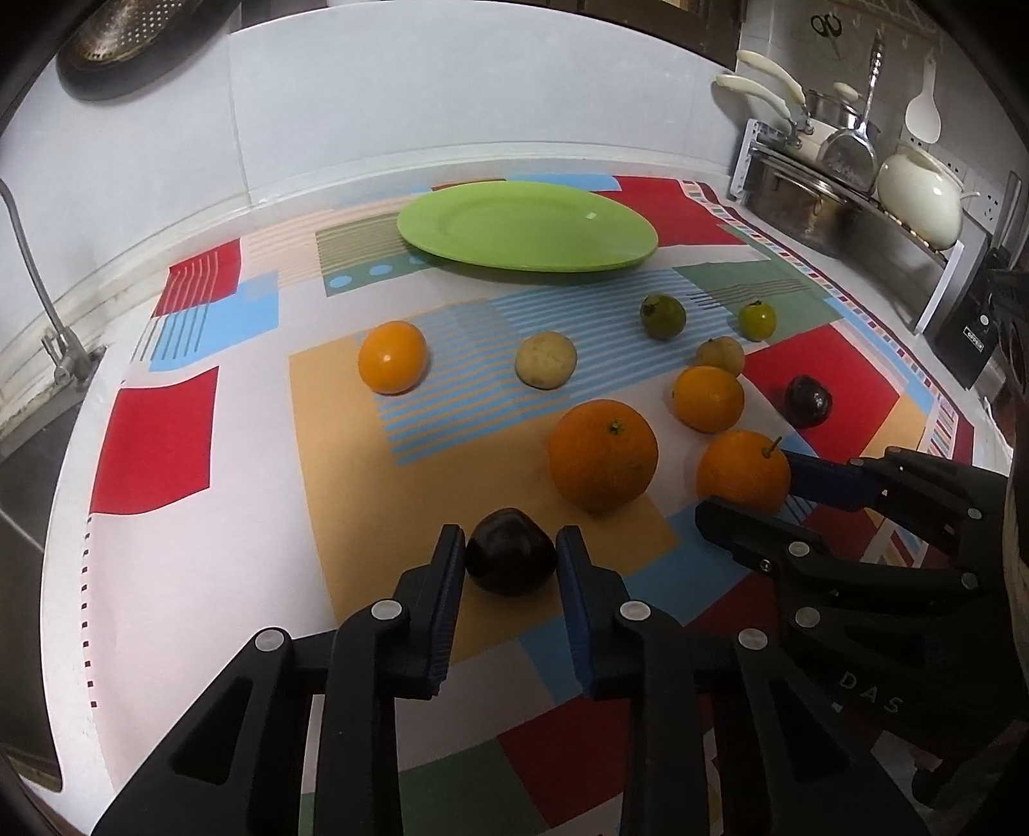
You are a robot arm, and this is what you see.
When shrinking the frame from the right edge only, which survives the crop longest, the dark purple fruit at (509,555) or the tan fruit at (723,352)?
The dark purple fruit.
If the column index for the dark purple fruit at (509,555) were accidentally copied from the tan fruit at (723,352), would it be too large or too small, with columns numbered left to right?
Too large.
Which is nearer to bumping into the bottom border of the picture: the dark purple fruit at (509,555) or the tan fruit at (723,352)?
The dark purple fruit.
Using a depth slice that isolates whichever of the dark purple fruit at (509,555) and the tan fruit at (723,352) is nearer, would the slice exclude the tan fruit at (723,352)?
Yes.
